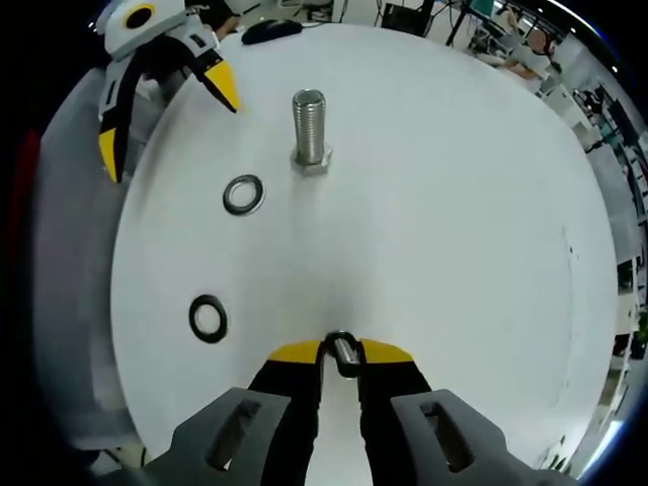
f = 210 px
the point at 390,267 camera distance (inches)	5.8
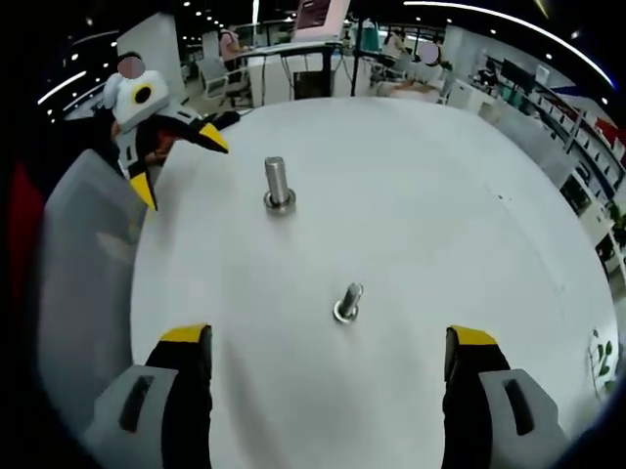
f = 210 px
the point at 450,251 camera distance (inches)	8.1
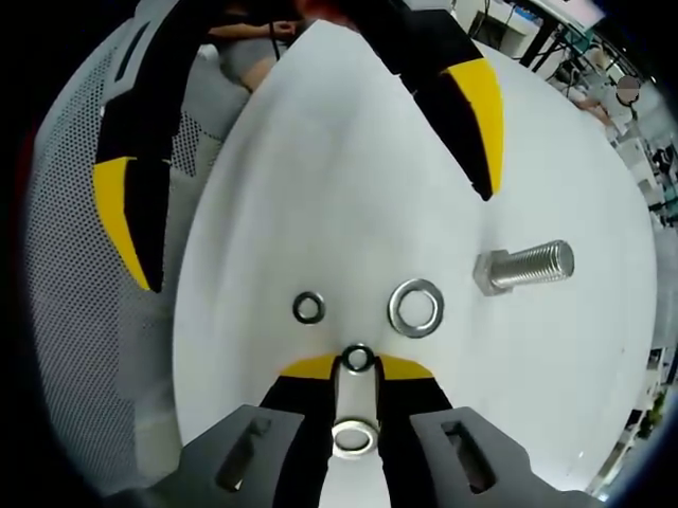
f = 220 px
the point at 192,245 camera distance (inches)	5.1
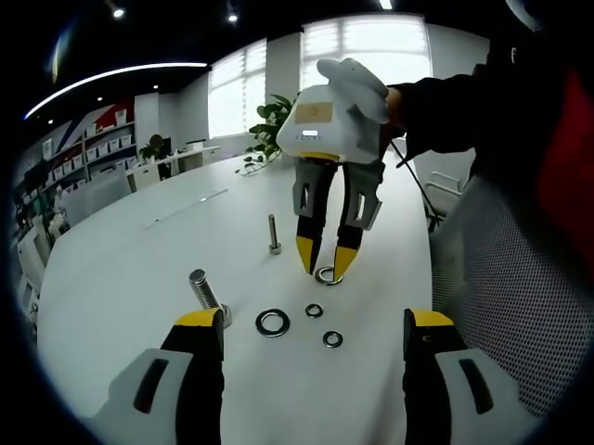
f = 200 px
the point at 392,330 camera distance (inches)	6.7
